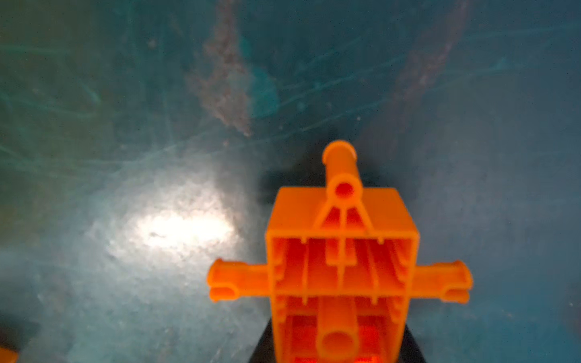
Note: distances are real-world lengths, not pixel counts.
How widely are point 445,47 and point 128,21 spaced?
2.89 inches

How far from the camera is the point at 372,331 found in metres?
0.073

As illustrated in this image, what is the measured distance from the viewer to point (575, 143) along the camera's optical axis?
0.067 meters

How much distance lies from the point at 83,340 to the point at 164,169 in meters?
0.072

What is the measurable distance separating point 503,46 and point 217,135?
74mm

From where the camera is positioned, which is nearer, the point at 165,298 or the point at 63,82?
the point at 63,82

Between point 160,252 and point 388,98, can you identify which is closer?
point 388,98

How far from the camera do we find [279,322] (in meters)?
0.065

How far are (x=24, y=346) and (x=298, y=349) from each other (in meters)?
0.101

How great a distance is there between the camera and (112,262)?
0.091 metres

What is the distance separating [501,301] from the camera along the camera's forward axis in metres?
0.091

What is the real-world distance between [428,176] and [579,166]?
4.5 cm

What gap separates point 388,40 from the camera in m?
0.061

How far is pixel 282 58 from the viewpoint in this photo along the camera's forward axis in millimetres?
64

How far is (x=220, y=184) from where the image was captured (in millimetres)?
79

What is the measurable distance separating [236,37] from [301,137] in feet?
0.088

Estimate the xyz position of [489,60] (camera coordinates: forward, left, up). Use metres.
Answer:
(0.061, -0.050, 0.028)

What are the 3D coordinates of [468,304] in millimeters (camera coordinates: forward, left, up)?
(93, -65, -42)

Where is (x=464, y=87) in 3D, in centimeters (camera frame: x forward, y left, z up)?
(6.4, -4.5, 2.3)

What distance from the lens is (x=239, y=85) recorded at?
6.8 centimetres

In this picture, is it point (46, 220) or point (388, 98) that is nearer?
point (388, 98)
